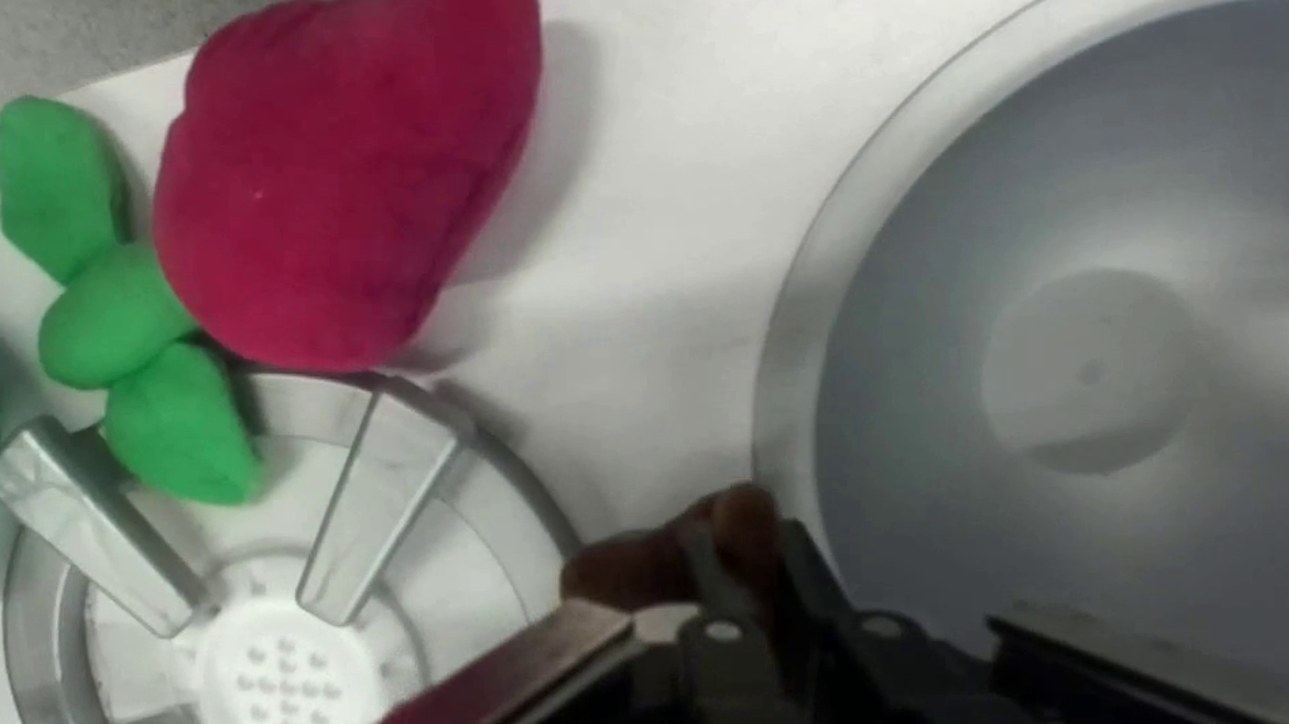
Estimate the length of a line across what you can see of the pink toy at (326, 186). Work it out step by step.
True size ≈ 5.6 cm
Edge pixels: (158, 186), (503, 186)
Size in pixels = 503 − 158 = 345 px
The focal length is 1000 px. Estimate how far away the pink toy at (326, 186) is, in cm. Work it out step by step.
Distance = focal length × true size ÷ size in pixels = 1000 × 5.6 ÷ 345 = 16.2 cm
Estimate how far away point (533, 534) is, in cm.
19.3
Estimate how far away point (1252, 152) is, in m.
0.175
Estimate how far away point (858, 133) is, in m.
0.178
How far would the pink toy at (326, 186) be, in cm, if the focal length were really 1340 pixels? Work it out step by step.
Distance = focal length × true size ÷ size in pixels = 1340 × 5.6 ÷ 345 = 21.8 cm
